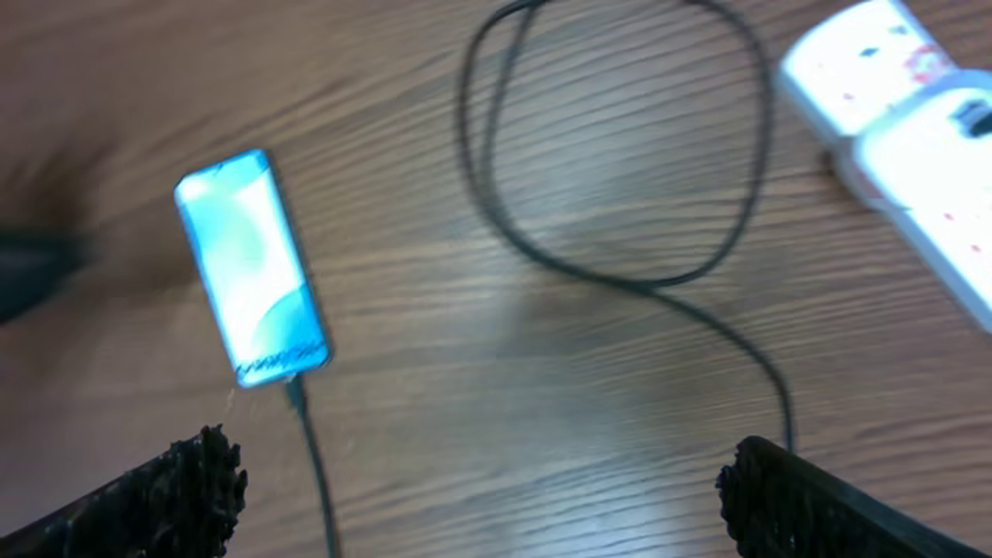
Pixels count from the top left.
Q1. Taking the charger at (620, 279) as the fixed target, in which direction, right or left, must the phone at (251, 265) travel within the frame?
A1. Right.

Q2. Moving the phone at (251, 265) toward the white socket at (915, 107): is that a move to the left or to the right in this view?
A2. Right.

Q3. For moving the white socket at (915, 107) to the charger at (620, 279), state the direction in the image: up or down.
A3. Down.

